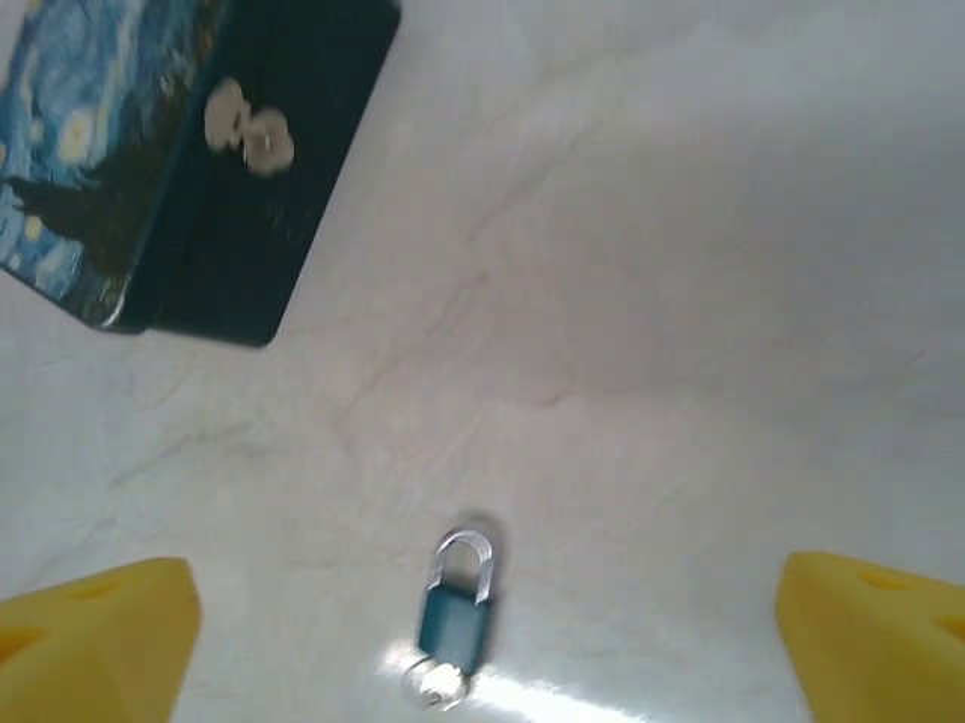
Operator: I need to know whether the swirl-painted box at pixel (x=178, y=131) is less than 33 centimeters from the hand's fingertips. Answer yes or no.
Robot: yes
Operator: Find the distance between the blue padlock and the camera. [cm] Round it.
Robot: 21 centimeters.
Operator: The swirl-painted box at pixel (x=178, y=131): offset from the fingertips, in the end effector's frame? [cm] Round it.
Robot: Move the gripper 10 centimeters left, 6 centimeters up and 14 centimeters forward.
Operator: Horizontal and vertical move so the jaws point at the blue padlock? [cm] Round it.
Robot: Go 1 centimeter left and 10 centimeters down.
